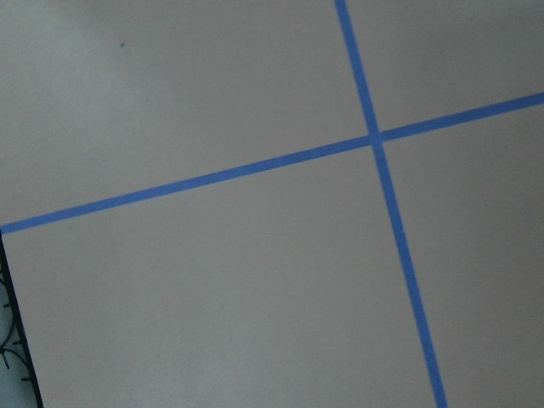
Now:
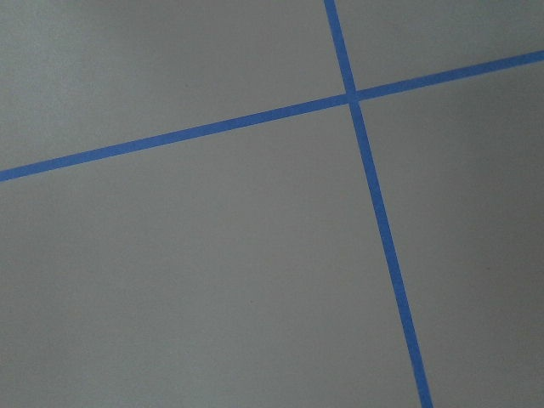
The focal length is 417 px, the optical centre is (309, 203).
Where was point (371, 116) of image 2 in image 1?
[395, 158]
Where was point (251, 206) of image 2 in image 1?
[276, 247]
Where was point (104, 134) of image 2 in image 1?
[138, 178]
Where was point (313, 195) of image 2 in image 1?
[336, 236]
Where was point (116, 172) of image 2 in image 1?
[150, 215]
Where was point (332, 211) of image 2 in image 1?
[355, 252]
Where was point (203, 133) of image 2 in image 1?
[230, 177]
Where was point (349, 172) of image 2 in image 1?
[372, 214]
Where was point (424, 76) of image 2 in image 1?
[449, 115]
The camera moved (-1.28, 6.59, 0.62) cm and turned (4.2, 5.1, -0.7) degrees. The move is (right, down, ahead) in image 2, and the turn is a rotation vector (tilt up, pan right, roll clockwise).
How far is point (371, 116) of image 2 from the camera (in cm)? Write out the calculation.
In image 1: (395, 158)
Lens distortion: small
Without the rotation = (395, 158) rotated by (-4.2, -5.1, 0.7) degrees = (357, 190)
Parallax in y = 190 - 116 = 74 px
Pixels from centre = 190 - 203 = -13 px
Depth = (focal length * move down - pixels from centre * move ahead) / parallax = (417 * 6.59 - (-13) * 0.62) / 74 = (2748.03 - (-8.06)) / 74 = 2756.09 / 74 = 37.2 cm
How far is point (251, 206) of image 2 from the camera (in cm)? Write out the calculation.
In image 1: (276, 247)
Lens distortion: small
Without the rotation = (276, 247) rotated by (-4.2, -5.1, 0.7) degrees = (237, 278)
Parallax in y = 278 - 206 = 72 px
Pixels from centre = 278 - 203 = 75 px
Depth = (focal length * move down - pixels from centre * move ahead) / parallax = (417 * 6.59 - 75 * 0.62) / 72 = (2748.03 - 46.5) / 72 = 2701.53 / 72 = 37.5 cm
